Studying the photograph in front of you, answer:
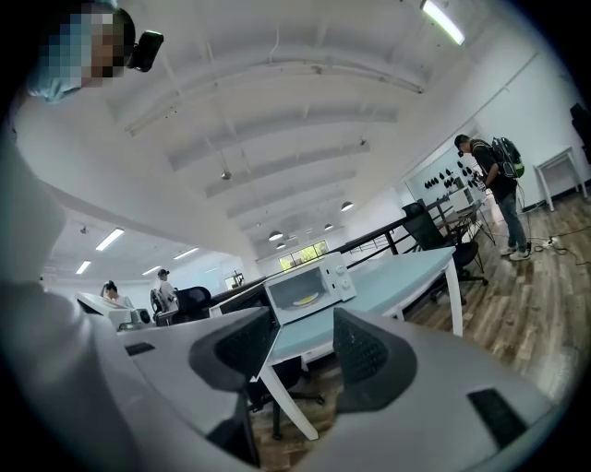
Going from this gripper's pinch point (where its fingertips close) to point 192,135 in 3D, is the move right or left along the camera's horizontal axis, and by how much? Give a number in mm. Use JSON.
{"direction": "left", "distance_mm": 1861}

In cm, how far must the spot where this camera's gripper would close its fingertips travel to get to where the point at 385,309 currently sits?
58.0

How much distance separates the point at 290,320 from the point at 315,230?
6.64 meters

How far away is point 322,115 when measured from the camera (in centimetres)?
246.0

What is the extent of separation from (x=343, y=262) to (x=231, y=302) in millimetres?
528

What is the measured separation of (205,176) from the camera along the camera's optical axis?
2.81 metres

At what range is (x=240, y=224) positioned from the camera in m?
5.23

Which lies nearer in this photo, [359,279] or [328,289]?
[328,289]

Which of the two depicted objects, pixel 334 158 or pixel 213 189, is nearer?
pixel 213 189

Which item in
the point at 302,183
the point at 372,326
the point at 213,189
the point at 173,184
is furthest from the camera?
the point at 302,183

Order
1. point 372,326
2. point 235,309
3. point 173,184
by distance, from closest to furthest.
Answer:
point 372,326
point 235,309
point 173,184

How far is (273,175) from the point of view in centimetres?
383.4

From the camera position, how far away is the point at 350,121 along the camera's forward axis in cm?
260.9

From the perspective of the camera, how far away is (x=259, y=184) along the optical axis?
12.987 ft

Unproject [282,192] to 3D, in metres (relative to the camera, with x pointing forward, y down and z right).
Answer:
(4.710, -1.663, -0.546)

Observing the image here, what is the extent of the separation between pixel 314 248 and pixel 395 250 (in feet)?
18.28

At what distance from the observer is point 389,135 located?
3300mm

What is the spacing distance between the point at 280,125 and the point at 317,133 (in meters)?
1.00

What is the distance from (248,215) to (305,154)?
291.7 cm

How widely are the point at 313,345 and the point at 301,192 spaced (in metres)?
4.93

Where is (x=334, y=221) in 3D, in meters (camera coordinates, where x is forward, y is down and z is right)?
(7.142, -0.944, 1.939)

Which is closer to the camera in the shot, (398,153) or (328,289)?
(328,289)

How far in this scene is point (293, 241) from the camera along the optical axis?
6964mm

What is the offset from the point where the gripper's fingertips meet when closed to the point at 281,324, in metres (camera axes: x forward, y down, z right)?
(0.535, 0.374, -0.077)

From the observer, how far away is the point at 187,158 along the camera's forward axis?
83.43 inches

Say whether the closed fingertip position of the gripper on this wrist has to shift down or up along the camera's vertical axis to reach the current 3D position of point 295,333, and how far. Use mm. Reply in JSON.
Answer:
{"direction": "down", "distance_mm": 349}

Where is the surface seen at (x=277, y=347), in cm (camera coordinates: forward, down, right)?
(46.5, 42.2, -7.9)
